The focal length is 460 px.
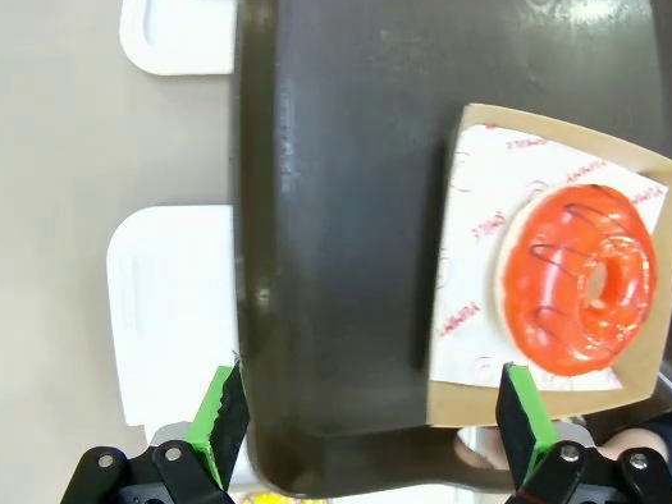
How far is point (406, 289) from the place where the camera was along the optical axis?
194 mm

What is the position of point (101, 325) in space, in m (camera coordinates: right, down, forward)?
(-0.201, 0.063, 0.359)

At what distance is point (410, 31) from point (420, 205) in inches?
2.96

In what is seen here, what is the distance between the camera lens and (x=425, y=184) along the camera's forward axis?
0.19 metres

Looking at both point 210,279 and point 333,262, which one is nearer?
point 333,262

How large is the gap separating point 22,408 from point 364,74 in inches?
16.24

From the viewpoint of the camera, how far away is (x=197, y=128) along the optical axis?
0.36 metres

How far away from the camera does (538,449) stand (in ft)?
0.32

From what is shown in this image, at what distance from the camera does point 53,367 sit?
13.86 inches

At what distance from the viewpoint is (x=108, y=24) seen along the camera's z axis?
0.33 m

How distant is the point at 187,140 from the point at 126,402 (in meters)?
0.23

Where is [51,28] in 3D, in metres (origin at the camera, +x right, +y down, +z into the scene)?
(-0.254, -0.195, 0.322)

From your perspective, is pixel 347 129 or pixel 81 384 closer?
pixel 347 129

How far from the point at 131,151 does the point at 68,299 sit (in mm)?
137

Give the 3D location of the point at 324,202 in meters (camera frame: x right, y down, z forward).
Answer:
(-0.005, -0.019, 0.180)

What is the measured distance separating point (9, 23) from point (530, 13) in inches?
16.67

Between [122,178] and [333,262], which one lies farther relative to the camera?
[122,178]

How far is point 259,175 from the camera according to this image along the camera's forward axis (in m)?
0.17

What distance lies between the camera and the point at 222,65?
1.096 ft

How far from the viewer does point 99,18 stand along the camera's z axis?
0.33 meters

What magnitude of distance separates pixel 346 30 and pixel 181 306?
267 millimetres
